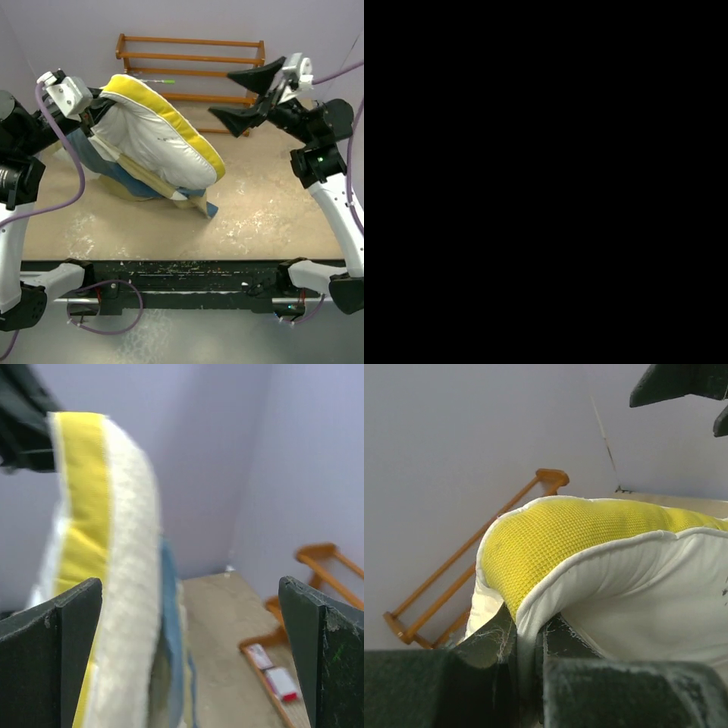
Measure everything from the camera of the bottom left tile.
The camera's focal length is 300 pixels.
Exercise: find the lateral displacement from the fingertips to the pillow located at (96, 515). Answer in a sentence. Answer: The side-to-side move that centers the gripper on the pillow located at (96, 515) is 70 mm left.
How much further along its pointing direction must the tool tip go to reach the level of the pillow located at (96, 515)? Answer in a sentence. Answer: Depth-wise, along the approach, the pillow located at (96, 515) lies in front of the fingers by 78 mm.
